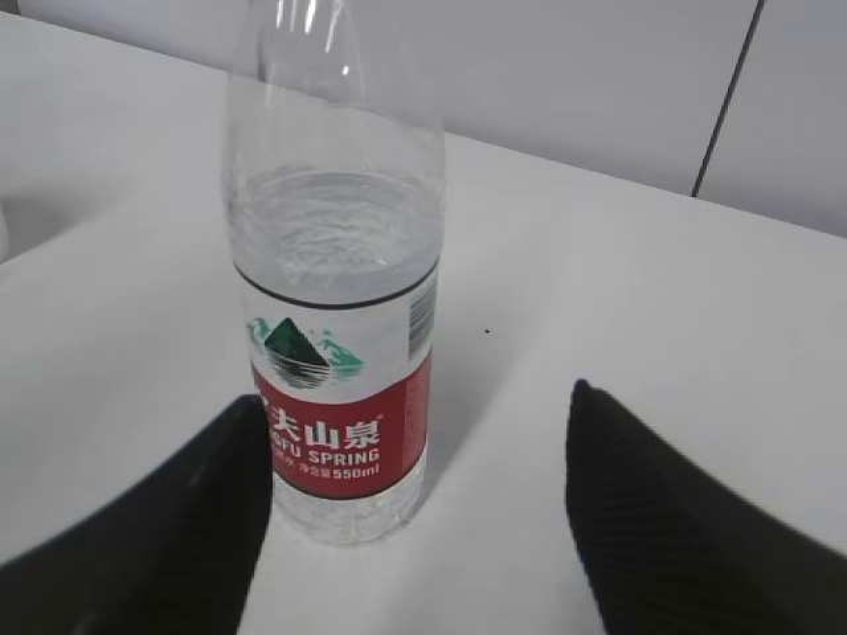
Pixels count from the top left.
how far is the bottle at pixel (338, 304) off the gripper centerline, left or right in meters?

left by 0.021 metres

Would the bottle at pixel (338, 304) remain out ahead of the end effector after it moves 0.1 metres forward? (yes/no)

no

